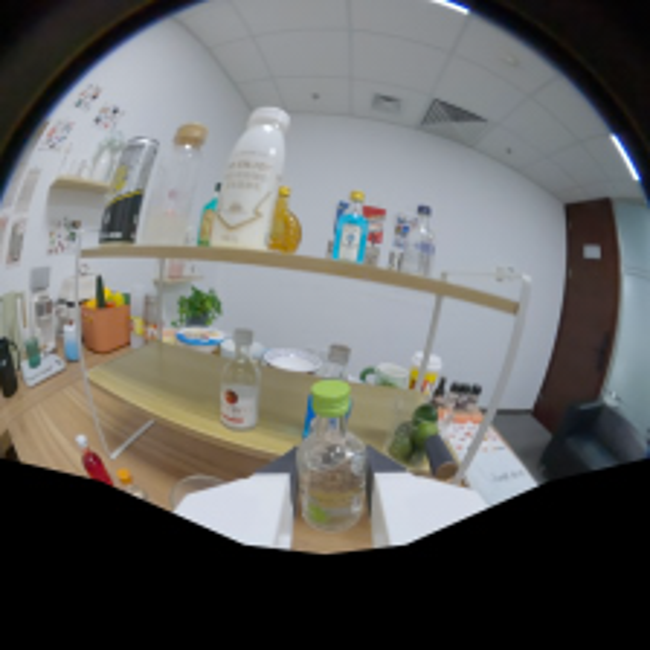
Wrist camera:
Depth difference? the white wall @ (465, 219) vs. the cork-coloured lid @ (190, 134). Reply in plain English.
How much farther the white wall @ (465, 219) is than the cork-coloured lid @ (190, 134) from the camera: 5ft.
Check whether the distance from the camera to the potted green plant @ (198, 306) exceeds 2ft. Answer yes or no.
yes
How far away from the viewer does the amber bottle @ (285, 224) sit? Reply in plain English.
The amber bottle @ (285, 224) sits 1ft from the camera.
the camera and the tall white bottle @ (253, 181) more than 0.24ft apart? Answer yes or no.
yes
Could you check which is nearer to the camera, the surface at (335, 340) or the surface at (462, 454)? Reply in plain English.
The nearer to the camera, of the surface at (335, 340) and the surface at (462, 454), is the surface at (462, 454).
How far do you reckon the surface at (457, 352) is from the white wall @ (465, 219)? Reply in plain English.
Straight-line distance, the surface at (457, 352) to the white wall @ (465, 219): 4ft.
